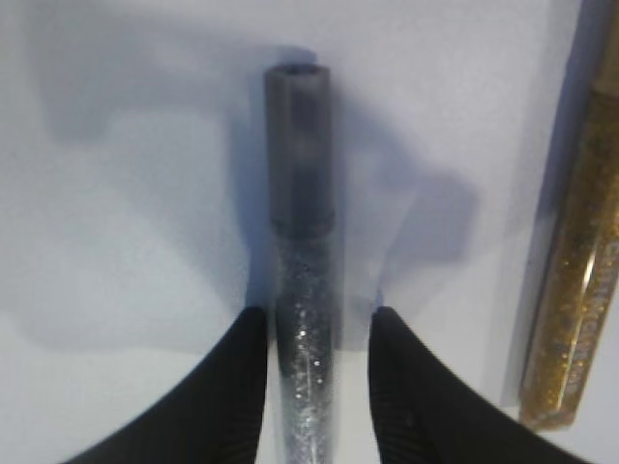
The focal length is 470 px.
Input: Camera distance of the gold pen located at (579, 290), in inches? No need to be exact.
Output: 4 inches.
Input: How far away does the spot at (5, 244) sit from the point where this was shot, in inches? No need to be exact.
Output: 4 inches.
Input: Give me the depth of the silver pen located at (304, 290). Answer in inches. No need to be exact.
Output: 4 inches.
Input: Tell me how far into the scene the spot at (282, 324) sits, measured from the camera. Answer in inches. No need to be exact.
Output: 4 inches.
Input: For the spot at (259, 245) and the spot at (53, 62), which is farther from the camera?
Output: The spot at (259, 245).
